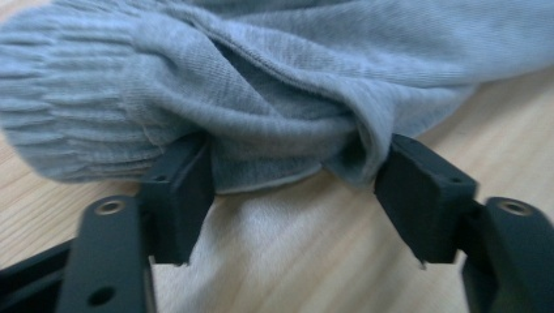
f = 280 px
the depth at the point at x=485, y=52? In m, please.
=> 0.108 meters
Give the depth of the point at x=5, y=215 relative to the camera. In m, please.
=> 0.119 meters
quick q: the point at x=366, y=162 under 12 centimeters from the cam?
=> yes
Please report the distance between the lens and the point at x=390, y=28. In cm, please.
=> 10.4 centimeters
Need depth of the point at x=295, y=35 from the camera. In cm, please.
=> 10.4 centimeters
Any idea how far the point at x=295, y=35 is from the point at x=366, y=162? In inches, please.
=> 2.1 inches
